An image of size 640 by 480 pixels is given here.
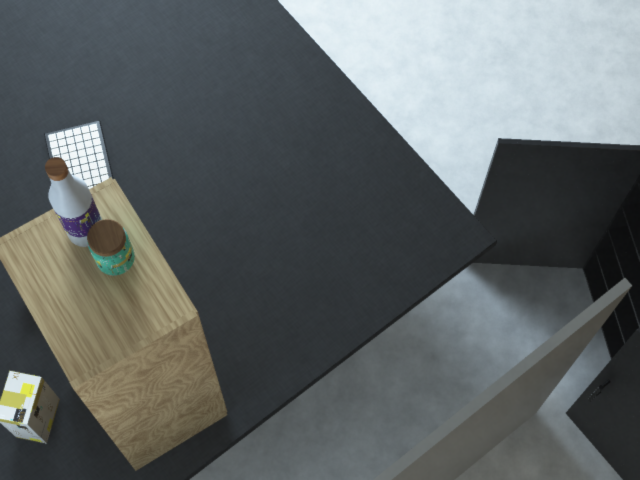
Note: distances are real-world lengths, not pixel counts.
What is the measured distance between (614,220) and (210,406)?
3.986 feet

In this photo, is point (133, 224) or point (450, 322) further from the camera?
point (450, 322)

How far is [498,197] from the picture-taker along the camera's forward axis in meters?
2.817

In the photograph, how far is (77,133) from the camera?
2.613 metres

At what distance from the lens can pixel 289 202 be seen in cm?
256.9

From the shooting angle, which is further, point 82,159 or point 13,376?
point 82,159

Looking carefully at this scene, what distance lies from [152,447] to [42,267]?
596mm

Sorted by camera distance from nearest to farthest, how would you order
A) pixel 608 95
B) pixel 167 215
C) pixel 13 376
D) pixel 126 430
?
pixel 126 430 < pixel 13 376 < pixel 167 215 < pixel 608 95

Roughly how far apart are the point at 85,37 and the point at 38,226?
1012 mm

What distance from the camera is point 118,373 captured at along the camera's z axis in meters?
1.794

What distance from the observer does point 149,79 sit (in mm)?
2686

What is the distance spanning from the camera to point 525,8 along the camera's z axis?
355.5cm

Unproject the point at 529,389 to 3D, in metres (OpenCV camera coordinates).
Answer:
(0.440, 0.314, 2.408)

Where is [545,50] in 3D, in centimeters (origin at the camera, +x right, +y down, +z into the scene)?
(68.8, -57.9, 349.8)

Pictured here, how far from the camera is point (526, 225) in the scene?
9.735 ft

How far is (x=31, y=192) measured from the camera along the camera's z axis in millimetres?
2575

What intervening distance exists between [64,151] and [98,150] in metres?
0.077
